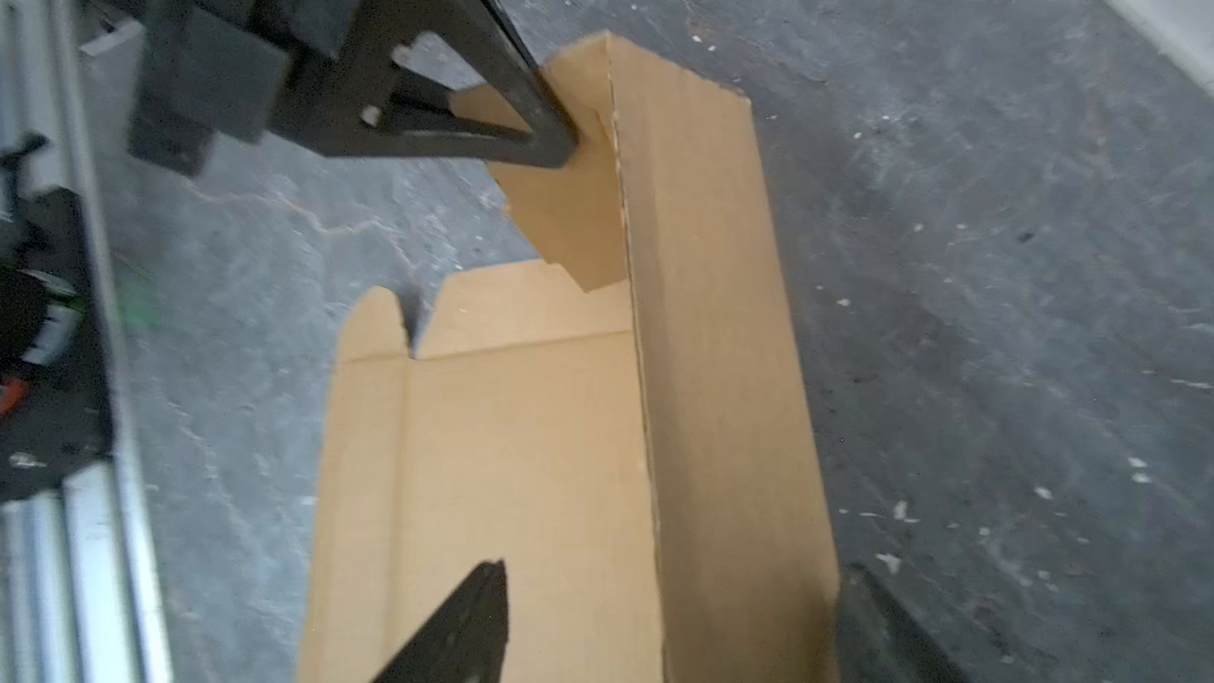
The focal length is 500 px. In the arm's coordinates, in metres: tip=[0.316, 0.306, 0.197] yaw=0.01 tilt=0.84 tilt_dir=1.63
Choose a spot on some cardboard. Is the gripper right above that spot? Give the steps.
Cardboard: at (586, 437)
Going straight down, the gripper lands at: (667, 585)
Gap right in the image ~ -0.057 m
Gap up in the image ~ 0.048 m
Image right, in the arm's axes = (cos(yaw), sin(yaw)) = (cos(0.01), sin(0.01)) = (1.000, 0.010)
Image up, in the arm's axes = (-sin(yaw), cos(yaw)) = (-0.010, 1.000)
Move = gap right * image right + gap up * image up = -0.057 * (1.000, 0.010) + 0.048 * (-0.010, 1.000) = (-0.057, 0.047) m
Goal = tip + move = (0.316, 0.306) + (-0.057, 0.047) = (0.259, 0.353) m
Distance to move = sqrt((-0.057)**2 + 0.047**2) = 0.074 m
Lined up (within 0.02 m)? 0.074 >= 0.02, so no
